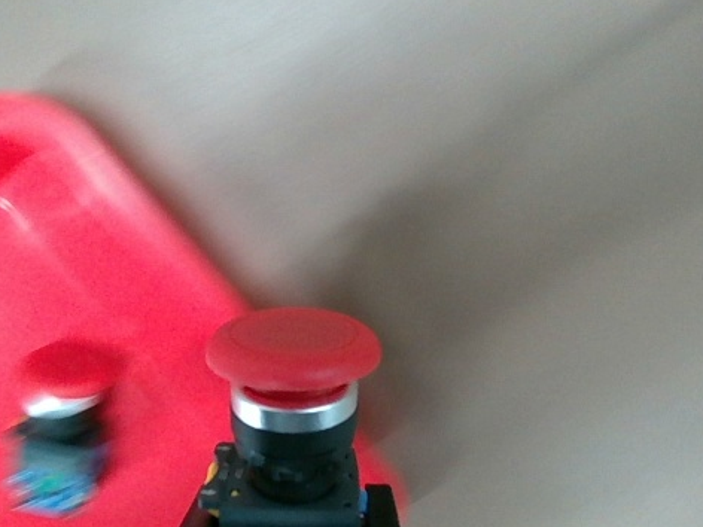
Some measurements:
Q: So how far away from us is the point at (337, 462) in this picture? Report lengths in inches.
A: 5.3
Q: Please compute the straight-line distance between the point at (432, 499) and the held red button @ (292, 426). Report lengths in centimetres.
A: 20.2
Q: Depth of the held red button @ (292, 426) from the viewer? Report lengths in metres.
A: 0.126
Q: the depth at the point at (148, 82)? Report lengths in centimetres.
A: 23.1
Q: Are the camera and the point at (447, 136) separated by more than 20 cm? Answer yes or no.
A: Yes
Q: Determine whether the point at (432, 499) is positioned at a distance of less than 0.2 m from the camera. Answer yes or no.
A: No
